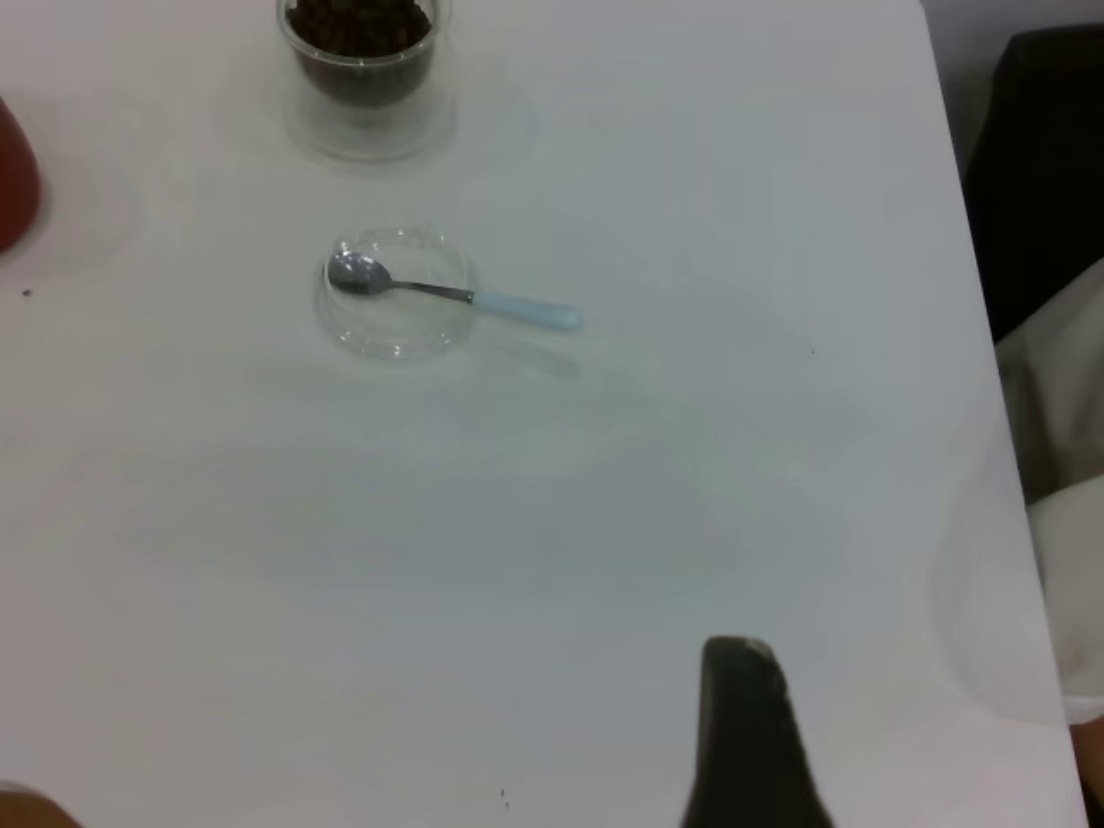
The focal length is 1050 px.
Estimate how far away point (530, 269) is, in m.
0.579
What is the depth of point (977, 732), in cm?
47.1
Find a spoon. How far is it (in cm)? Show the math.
Pixel: (354, 271)
Edges: (328, 266), (574, 329)
Apparent size = sqrt((574 - 328)^2 + (329 - 266)^2) = 254 px
Physical size ≈ 13.5 cm
Distance from the camera = focal length * physical size / apparent size = 1050 * 13.5 / 254 = 55.8 cm
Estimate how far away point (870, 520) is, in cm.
51.9
